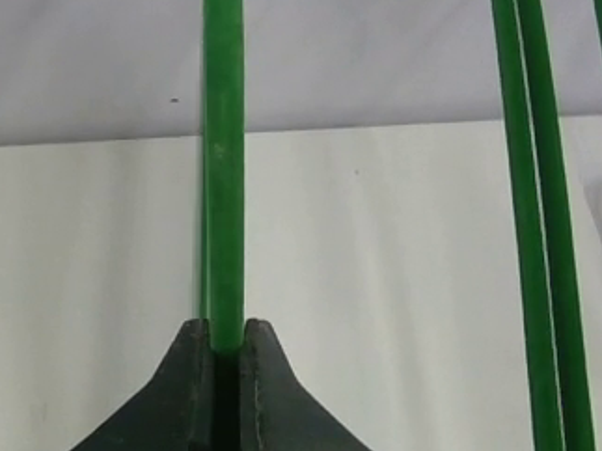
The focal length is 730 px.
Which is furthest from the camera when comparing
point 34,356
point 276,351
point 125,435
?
point 34,356

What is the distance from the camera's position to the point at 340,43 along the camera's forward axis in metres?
0.580

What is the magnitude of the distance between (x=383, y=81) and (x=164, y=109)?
0.615 ft

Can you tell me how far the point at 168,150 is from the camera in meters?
0.644

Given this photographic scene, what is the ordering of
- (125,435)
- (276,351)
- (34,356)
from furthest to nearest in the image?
1. (34,356)
2. (276,351)
3. (125,435)

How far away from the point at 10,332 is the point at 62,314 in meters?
0.043

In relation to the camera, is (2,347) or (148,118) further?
(148,118)

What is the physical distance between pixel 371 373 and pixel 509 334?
4.69 inches

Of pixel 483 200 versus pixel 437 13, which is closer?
pixel 437 13

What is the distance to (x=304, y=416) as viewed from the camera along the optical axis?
0.308 ft

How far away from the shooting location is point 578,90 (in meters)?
0.681

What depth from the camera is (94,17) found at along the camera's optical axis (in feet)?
1.687

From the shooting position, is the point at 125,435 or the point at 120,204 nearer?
the point at 125,435

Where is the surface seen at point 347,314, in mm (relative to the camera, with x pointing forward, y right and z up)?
(597, 37, -72)

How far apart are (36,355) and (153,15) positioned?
275mm

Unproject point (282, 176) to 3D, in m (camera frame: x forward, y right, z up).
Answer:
(0.645, -0.018, 0.043)

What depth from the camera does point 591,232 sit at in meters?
0.655

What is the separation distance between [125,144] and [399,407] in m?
0.324

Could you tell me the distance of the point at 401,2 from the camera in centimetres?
54.9

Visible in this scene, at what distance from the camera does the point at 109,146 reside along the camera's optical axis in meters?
0.640

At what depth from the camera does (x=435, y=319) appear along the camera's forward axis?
1.982 ft

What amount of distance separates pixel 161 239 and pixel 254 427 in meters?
0.529

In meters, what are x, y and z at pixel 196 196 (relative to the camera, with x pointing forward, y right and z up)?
(0.627, -0.091, 0.025)
